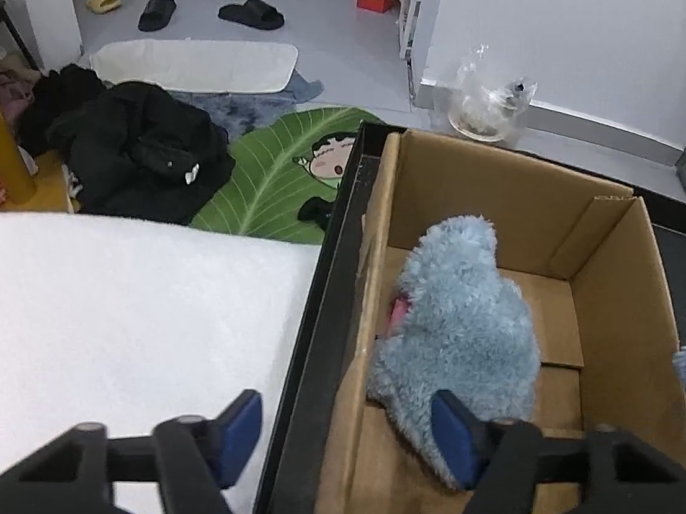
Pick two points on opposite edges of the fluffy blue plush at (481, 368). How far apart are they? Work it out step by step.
True size ≈ 9.8 cm
Edges: (397, 280), (529, 418)
Size in the image = sqrt((529 - 397)^2 + (418 - 280)^2) = 191 px
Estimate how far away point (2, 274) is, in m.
0.267
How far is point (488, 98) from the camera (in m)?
0.982
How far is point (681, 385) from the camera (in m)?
0.163
